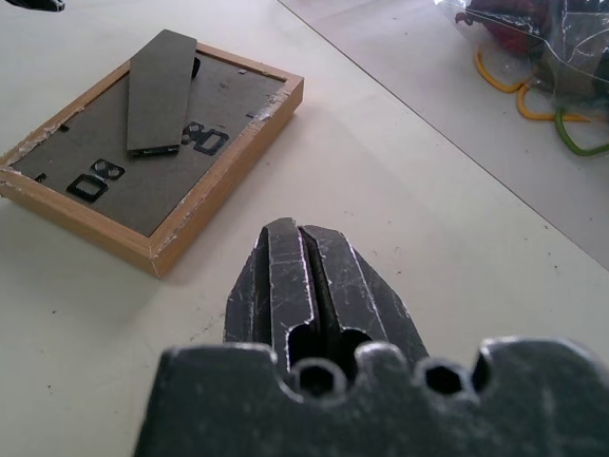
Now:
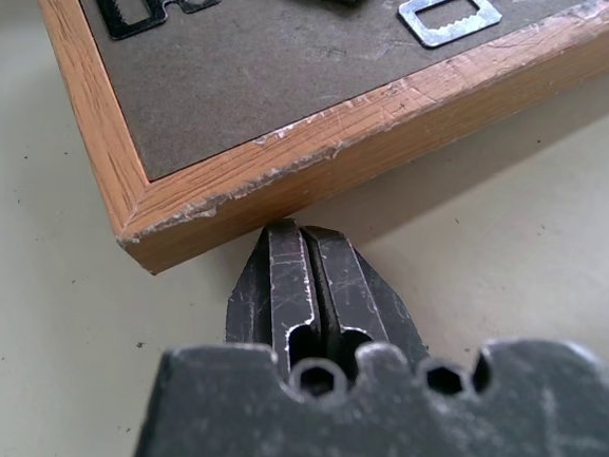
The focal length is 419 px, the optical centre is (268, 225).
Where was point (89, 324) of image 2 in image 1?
[21, 316]
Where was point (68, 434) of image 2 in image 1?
[1, 369]
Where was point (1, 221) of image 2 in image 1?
out of view
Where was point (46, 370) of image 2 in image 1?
out of view
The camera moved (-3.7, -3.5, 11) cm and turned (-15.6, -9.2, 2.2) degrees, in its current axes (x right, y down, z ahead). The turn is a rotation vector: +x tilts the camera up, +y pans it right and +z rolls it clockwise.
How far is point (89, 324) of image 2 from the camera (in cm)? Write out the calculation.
Match in image 1: (21, 316)
Lens distortion: small
With the camera's turn undone = (21, 316) rotated by (15.6, 9.2, -2.2) degrees = (110, 205)
Parallax in y = 205 − 324 = -119 px
Pixels from centre = 205 − 225 = -20 px
Depth = (focal length × move down − pixels from centre × move ahead) / parallax = (419 × (-3.5) − (-20) × 11) / (-119) = (-1466.5 − (-220)) / (-119) = -1246.5 / (-119) = 10.5 cm
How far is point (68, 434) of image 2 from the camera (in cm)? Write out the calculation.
Match in image 1: (1, 369)
Lens distortion: small
With the camera's turn undone = (1, 369) rotated by (15.6, 9.2, -2.2) degrees = (101, 251)
Parallax in y = 251 − 434 = -183 px
Pixels from centre = 251 − 225 = 26 px
Depth = (focal length × move down − pixels from centre × move ahead) / parallax = (419 × (-3.5) − 26 × 11) / (-183) = (-1466.5 − 286) / (-183) = -1752.5 / (-183) = 9.6 cm
